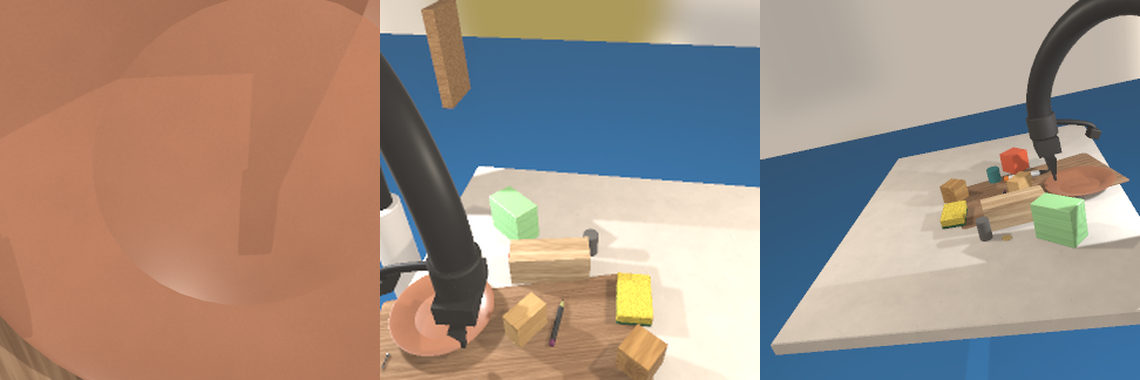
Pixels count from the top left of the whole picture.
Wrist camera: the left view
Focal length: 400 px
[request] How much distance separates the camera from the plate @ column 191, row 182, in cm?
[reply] 11.9 centimetres
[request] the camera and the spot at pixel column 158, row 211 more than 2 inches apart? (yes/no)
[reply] Yes
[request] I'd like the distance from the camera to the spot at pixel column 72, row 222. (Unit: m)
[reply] 0.119 metres
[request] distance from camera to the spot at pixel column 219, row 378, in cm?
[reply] 14.2 centimetres
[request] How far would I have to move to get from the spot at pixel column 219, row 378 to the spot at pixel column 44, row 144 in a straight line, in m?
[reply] 0.100 metres
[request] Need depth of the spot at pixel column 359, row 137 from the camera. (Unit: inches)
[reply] 4.6 inches
